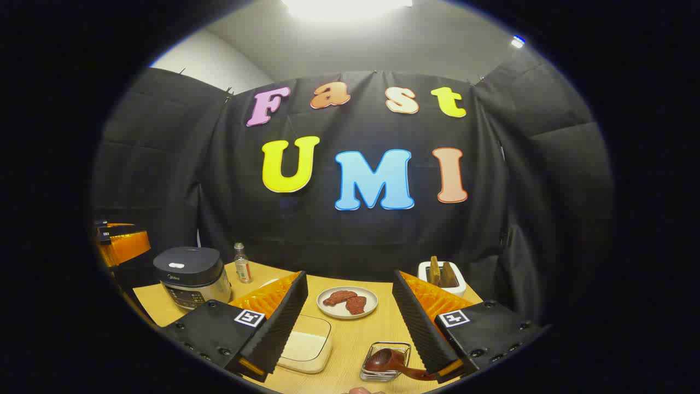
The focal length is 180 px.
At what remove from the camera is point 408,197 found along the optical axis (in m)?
0.733

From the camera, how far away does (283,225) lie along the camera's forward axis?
0.778 metres

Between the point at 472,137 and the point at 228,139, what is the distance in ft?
4.639

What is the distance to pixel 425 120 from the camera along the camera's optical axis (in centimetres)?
75.4

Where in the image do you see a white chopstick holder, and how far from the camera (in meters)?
(443, 276), 0.354 meters

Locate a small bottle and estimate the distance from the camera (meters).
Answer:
(240, 262), 0.557 meters

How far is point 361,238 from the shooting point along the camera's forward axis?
74.2cm

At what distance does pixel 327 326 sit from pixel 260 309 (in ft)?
1.458

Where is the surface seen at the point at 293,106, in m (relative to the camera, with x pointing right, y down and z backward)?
(-0.322, -0.591, -0.804)

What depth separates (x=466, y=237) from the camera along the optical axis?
0.700 metres

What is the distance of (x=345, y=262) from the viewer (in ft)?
2.439

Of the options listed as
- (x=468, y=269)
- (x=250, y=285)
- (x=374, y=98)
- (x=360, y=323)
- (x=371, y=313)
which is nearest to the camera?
(x=360, y=323)

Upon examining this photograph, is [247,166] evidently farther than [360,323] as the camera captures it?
Yes

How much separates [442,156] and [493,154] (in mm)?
321

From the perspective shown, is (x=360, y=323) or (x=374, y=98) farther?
(x=374, y=98)

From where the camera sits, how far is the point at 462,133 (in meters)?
0.732

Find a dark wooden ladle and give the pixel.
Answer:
(391,361)

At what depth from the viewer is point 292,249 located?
771 mm

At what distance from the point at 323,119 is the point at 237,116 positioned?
614 millimetres

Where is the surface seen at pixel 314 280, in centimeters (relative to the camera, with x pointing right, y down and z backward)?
(-15.7, 38.8, -66.8)
